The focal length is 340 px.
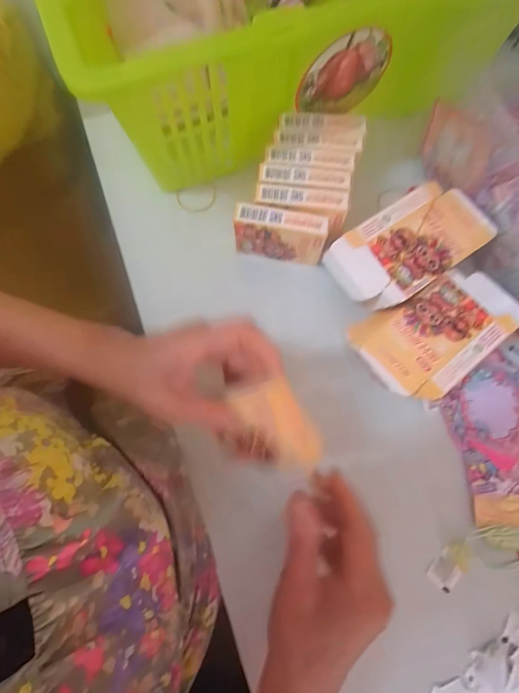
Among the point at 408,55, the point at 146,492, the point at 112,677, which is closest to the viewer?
the point at 112,677

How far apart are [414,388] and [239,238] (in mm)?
224

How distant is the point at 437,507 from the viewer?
0.32 meters

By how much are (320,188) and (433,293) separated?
15.0cm

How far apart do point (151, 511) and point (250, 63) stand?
0.35 m

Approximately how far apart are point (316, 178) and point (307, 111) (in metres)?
0.08

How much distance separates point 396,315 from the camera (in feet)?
1.11

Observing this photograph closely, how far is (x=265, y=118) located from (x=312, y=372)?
0.26 m

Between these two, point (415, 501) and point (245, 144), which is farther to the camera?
point (245, 144)

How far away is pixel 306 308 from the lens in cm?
39.7

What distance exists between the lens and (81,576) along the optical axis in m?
0.20

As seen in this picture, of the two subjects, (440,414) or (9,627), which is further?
(440,414)

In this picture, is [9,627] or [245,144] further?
[245,144]

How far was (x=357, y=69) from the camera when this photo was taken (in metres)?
0.32

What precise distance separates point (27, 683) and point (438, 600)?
31.1 cm

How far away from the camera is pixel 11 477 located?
183 millimetres

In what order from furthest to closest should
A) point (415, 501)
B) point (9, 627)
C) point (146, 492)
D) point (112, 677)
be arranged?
1. point (415, 501)
2. point (146, 492)
3. point (112, 677)
4. point (9, 627)

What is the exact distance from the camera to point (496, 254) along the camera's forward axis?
0.34 meters

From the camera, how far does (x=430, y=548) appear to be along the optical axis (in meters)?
0.32

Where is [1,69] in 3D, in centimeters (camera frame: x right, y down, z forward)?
(-26.3, -28.3, 34.9)

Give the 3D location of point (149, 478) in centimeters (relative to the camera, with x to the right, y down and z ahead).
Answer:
(-8.9, 10.7, 27.6)

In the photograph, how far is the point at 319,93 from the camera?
0.34 m

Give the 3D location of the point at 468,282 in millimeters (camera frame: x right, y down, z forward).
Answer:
(208, -64, 341)
